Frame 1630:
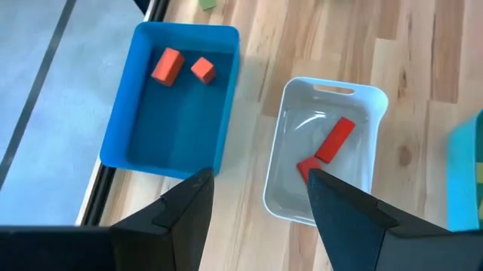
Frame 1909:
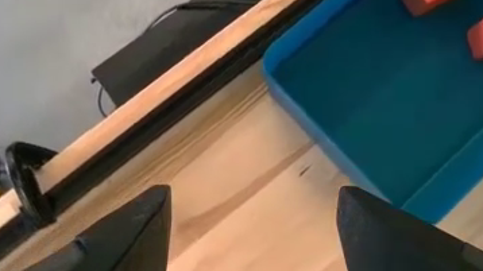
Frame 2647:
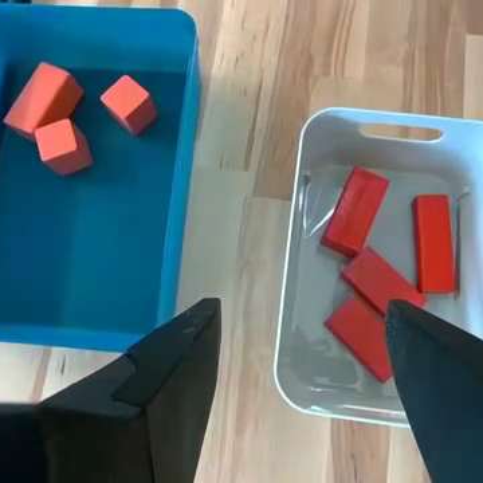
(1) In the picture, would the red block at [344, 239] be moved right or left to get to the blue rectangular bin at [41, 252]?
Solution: left
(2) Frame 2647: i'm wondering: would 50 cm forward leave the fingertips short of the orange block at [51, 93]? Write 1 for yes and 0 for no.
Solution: 0
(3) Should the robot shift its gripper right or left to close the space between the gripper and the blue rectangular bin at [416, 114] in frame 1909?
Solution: right
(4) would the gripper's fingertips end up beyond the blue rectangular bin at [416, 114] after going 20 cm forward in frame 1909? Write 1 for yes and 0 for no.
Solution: 0
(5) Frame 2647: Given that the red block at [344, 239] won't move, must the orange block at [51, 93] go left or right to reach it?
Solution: right
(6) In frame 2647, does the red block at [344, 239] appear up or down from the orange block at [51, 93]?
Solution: down
